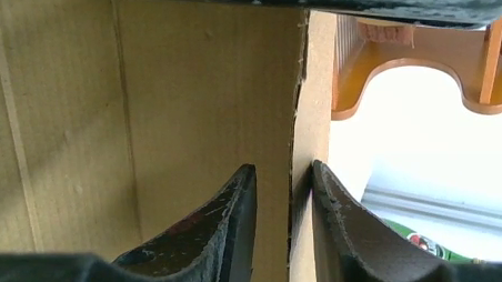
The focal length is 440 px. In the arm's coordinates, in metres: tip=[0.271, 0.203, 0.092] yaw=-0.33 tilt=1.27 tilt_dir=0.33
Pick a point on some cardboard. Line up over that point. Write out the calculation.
Cardboard: pixel (99, 117)
Where the gripper would land: (104, 143)
Error right in the picture: about -0.002 m
Error up in the picture: about 0.011 m
Picture right, in the arm's axes = (cos(yaw), sin(yaw)) = (cos(-0.33), sin(-0.33)) = (0.946, -0.324)
Picture up, in the arm's axes = (-sin(yaw), cos(yaw)) = (0.324, 0.946)
Move = error right * picture right + error up * picture up = -0.002 * (0.946, -0.324) + 0.011 * (0.324, 0.946) = (0.002, 0.011) m
Target = tip + move = (0.271, 0.203) + (0.002, 0.011) = (0.273, 0.214) m
Length of the move = sqrt(0.002^2 + 0.011^2) = 0.011 m
Lined up to begin with (within 0.02 m)? 0.011 < 0.02, so yes
